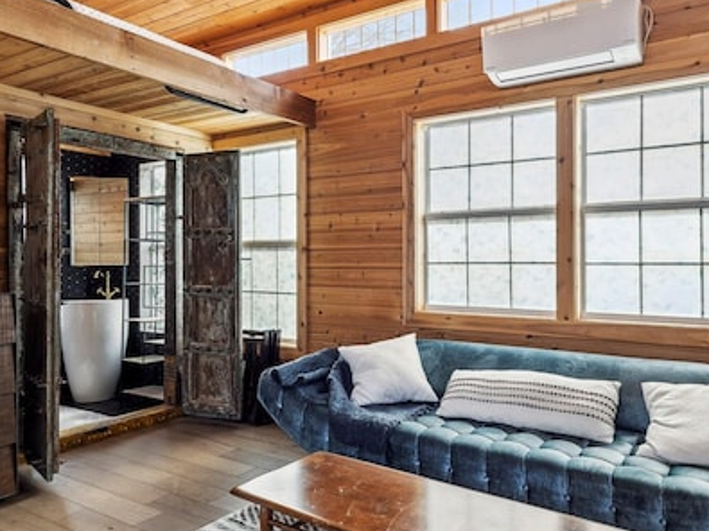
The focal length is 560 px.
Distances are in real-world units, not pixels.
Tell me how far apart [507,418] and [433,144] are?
193cm

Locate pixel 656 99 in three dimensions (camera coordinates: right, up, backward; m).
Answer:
(1.68, 0.93, -2.95)

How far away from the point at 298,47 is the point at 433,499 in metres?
3.63

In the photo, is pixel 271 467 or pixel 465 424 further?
pixel 271 467

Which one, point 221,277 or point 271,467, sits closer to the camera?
point 271,467

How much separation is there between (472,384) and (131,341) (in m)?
3.94

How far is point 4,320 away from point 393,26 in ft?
9.79

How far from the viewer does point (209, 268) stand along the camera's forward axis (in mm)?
4469

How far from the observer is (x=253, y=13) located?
442 centimetres

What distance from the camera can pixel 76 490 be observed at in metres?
3.24

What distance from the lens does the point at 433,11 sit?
3.67 meters

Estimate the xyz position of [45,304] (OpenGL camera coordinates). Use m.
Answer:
(-1.68, -0.21, -3.31)

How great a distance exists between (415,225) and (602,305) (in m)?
1.33

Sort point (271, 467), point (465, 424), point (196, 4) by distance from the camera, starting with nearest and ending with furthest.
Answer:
point (465, 424), point (271, 467), point (196, 4)

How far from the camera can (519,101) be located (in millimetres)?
3317

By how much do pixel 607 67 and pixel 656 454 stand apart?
6.60 ft

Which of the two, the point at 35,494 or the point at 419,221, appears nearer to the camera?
the point at 35,494

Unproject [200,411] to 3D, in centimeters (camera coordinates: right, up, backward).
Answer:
(-116, -112, -450)

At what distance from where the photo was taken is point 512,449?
7.89 ft

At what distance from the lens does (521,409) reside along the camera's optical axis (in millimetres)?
2728

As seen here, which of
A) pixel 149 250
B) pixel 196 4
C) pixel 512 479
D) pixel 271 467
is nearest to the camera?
pixel 512 479

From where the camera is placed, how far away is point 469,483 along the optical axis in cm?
248

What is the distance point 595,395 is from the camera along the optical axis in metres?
2.63
